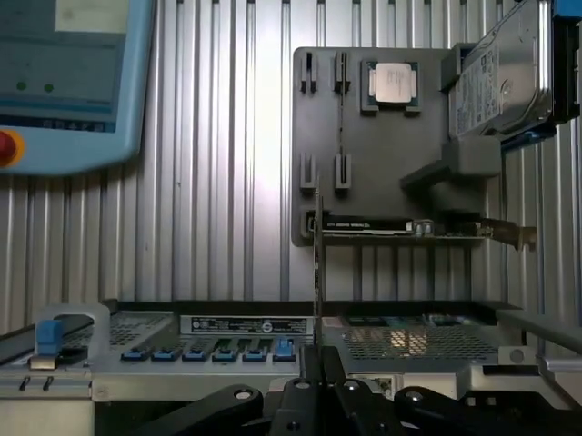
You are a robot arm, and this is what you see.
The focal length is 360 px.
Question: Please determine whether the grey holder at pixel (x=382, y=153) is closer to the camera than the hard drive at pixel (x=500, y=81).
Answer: no

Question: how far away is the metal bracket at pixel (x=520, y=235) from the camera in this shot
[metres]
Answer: Seen from the camera, the metal bracket at pixel (x=520, y=235) lies at a depth of 0.264 metres.

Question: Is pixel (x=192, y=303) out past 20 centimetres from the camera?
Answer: yes

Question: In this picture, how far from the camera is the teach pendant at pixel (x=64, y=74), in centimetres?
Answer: The teach pendant at pixel (x=64, y=74) sits 36.4 centimetres from the camera.

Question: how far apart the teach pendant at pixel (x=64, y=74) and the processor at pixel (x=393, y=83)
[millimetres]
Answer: The teach pendant at pixel (x=64, y=74) and the processor at pixel (x=393, y=83) sit about 342 millimetres from each other.

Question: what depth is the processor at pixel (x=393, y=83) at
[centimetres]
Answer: The processor at pixel (x=393, y=83) appears at a camera distance of 37.5 centimetres.

